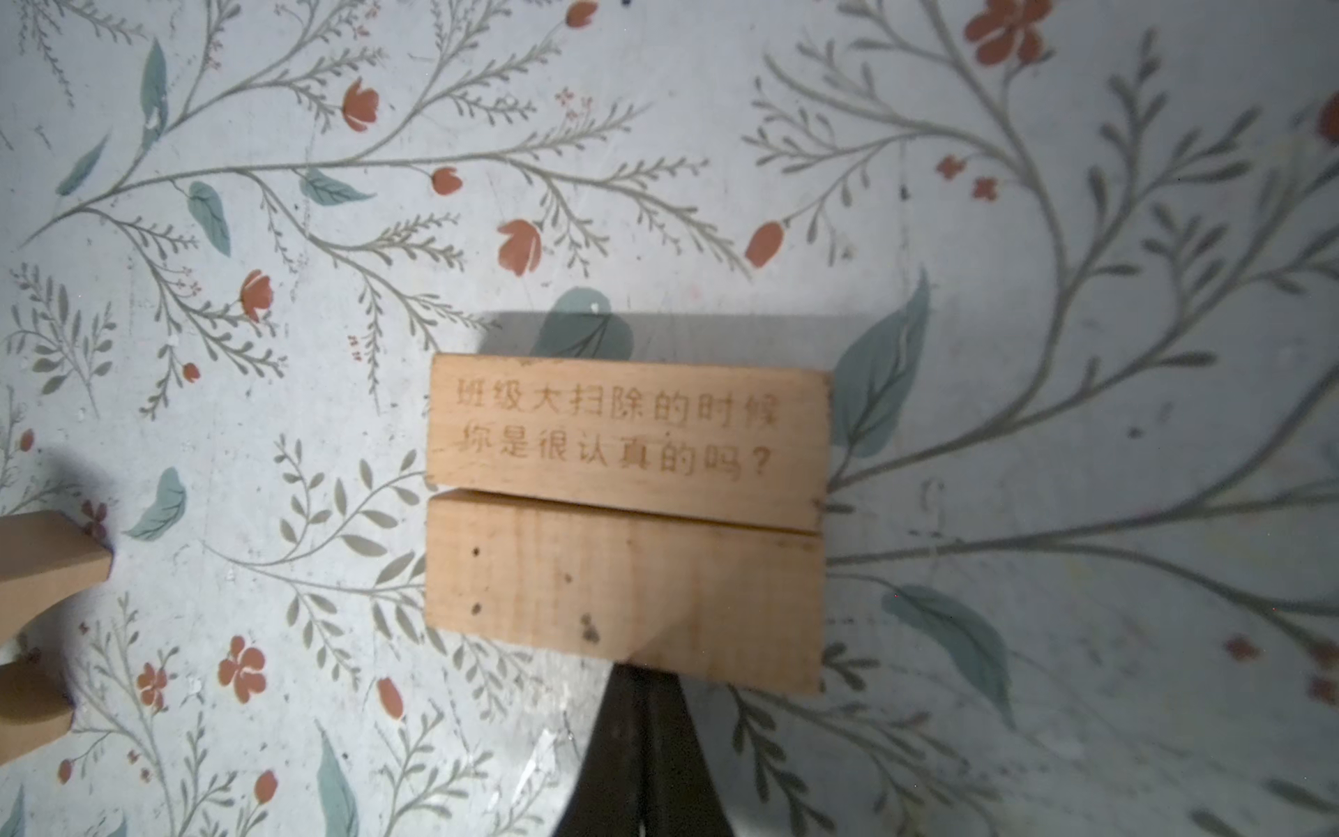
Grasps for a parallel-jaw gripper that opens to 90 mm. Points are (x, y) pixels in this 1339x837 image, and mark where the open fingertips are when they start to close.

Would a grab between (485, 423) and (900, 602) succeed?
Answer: No

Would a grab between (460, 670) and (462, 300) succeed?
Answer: Yes

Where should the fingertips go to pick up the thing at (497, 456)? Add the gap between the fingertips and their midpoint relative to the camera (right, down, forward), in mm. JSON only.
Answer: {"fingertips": [[616, 692], [627, 304]], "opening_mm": 73, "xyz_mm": [-5, 17, 94]}

